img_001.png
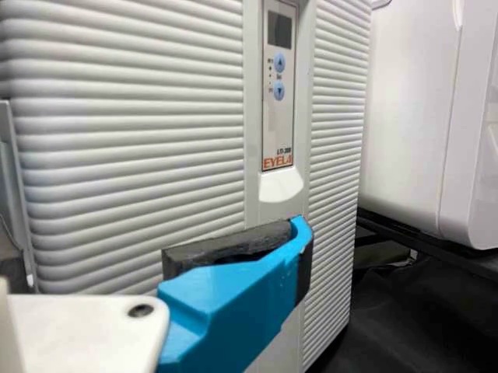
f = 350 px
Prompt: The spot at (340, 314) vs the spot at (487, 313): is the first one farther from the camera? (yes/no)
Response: No

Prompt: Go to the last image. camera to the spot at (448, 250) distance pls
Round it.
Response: Approximately 34 cm

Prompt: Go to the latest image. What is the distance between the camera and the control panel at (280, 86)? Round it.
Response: Approximately 24 cm

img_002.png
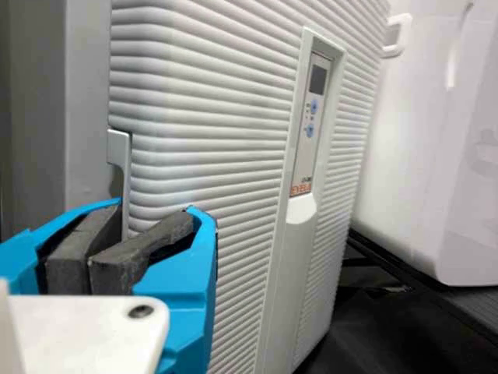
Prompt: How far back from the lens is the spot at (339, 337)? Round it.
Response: Approximately 47 cm

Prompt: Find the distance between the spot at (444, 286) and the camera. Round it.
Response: Approximately 38 cm

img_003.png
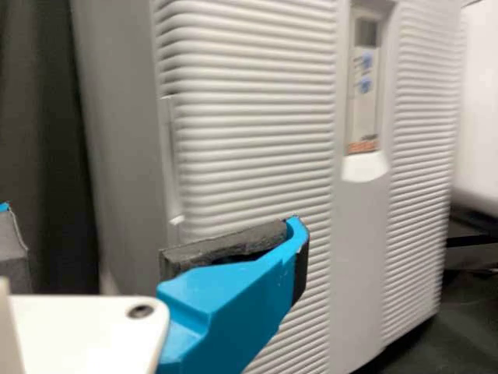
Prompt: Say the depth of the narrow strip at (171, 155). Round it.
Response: Approximately 23 cm

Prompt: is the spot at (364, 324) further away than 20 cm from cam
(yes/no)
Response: Yes

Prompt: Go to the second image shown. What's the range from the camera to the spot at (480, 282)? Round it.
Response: Approximately 37 cm

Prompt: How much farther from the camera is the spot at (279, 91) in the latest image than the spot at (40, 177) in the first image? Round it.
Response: 9 cm

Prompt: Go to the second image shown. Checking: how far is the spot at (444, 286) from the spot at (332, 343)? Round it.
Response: Approximately 16 cm

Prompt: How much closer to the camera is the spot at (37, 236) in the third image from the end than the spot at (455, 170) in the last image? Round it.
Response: 26 cm

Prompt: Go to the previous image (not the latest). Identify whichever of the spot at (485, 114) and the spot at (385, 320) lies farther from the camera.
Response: The spot at (385, 320)

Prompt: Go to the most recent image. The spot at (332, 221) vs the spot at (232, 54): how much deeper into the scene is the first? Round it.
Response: Approximately 7 cm

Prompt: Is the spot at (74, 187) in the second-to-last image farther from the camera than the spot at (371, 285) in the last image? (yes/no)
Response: No

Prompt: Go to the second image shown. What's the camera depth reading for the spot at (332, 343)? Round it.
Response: Approximately 46 cm

